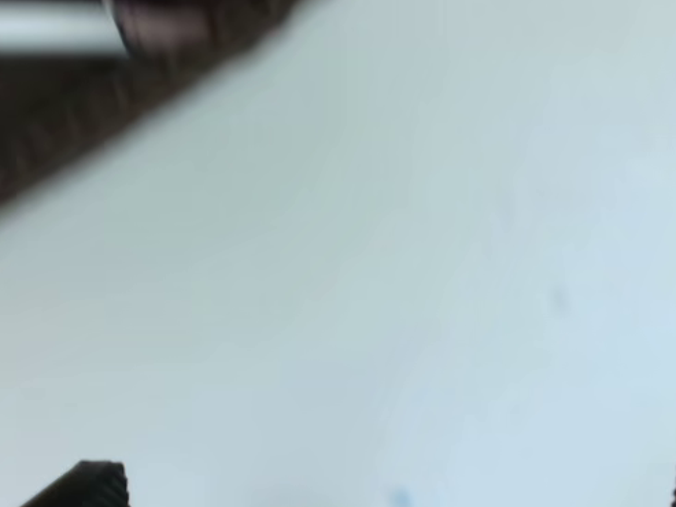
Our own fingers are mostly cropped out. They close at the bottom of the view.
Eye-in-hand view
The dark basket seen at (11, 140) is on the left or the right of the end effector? left
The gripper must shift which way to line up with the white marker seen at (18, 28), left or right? left
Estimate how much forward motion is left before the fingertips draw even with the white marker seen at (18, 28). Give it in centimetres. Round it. 27
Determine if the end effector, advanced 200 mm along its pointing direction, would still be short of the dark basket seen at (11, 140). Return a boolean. true
